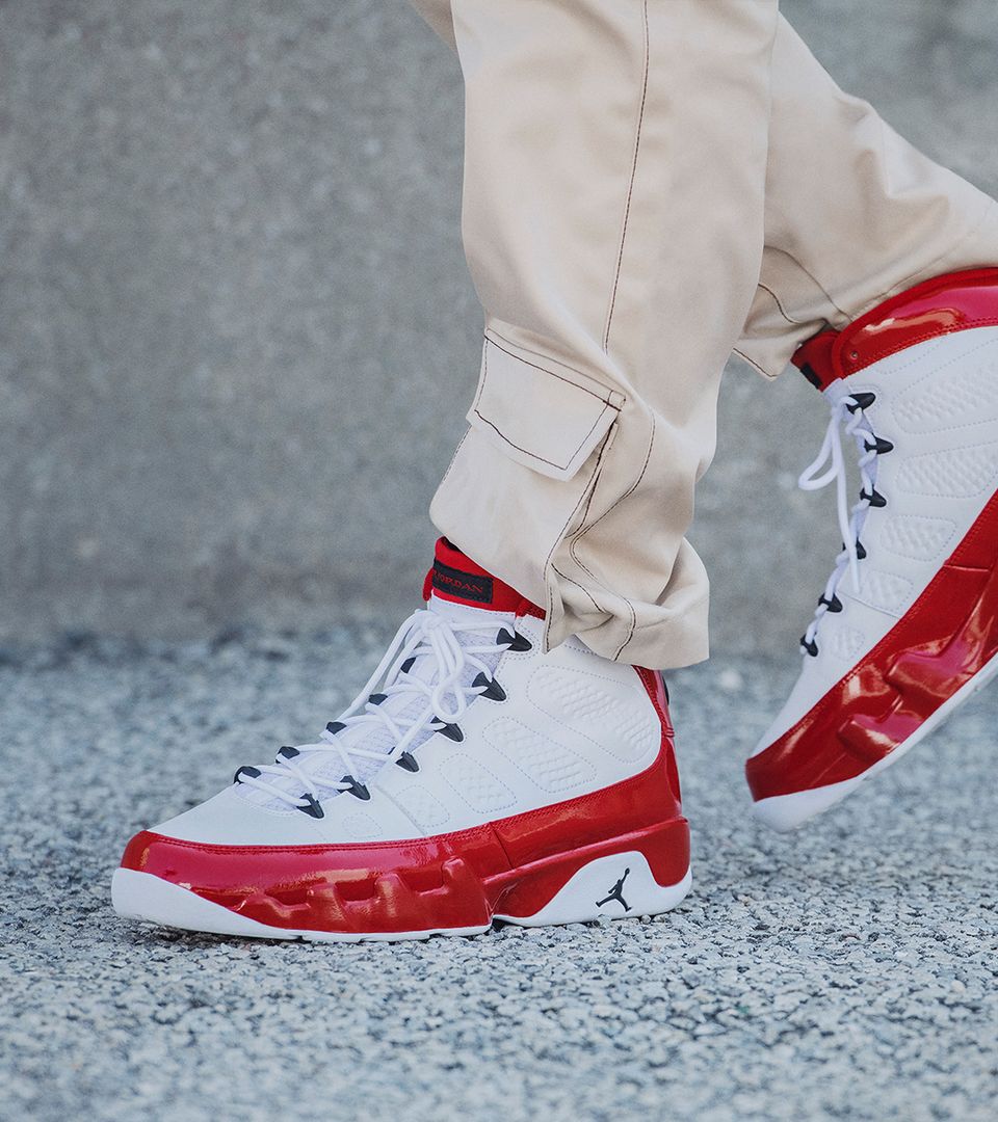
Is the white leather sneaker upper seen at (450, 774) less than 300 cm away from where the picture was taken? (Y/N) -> Y
